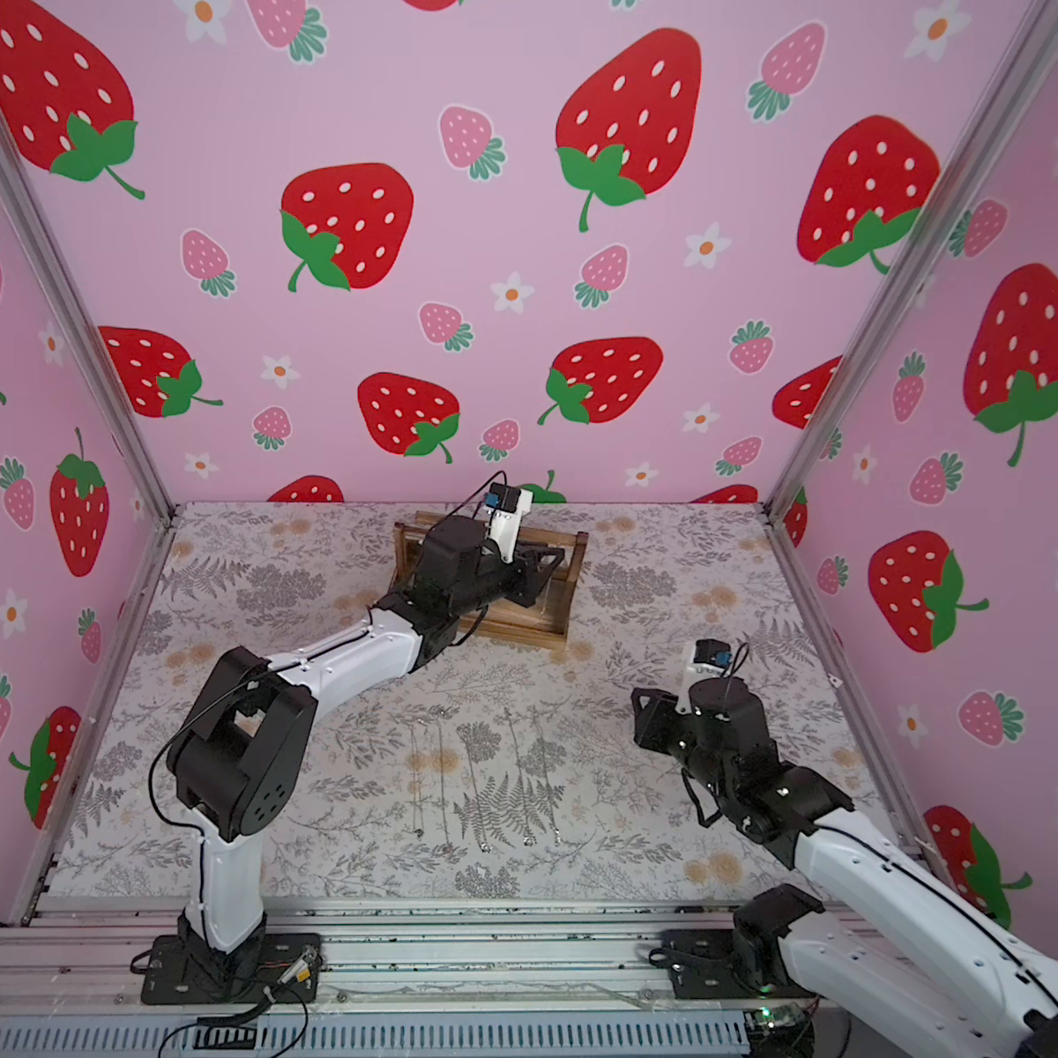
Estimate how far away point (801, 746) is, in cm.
93.4
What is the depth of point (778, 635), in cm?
106.0
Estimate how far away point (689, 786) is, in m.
0.741
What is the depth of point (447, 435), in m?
1.158
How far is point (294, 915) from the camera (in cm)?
82.1
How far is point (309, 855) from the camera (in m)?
0.844
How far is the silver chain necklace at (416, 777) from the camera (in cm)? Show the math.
Opposite edges: (416, 718), (416, 836)
True size: about 16.4 cm
Apparent size = 836 - 718 = 118 px
Focal length: about 640 px
Depth = focal length * true size / apparent size = 640 * 16.4 / 118 = 88.9 cm
